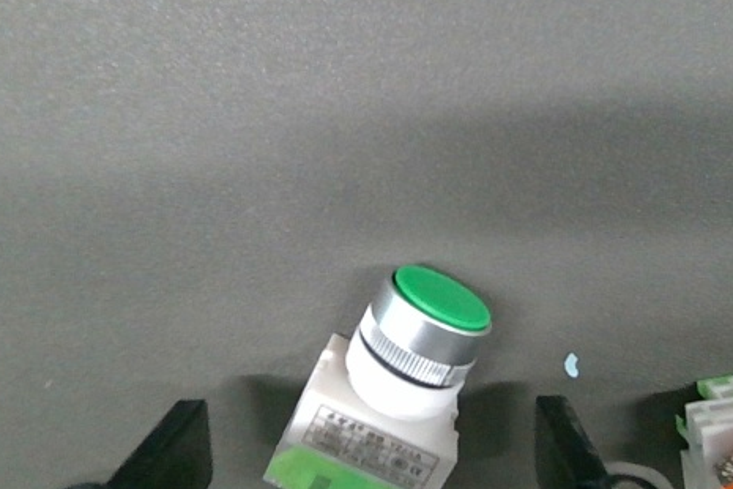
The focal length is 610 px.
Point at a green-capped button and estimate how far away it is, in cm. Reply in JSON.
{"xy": [431, 291], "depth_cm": 13.6}
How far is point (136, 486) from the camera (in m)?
0.116
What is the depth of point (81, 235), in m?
0.156
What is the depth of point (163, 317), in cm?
16.0
